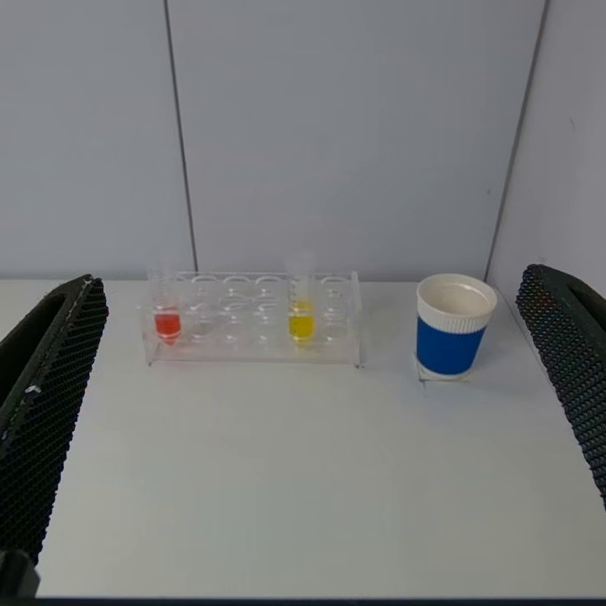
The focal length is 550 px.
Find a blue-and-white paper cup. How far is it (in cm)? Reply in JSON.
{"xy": [458, 300], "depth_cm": 56.0}
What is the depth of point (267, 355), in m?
0.61
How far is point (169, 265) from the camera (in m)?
0.76
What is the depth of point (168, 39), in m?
0.59
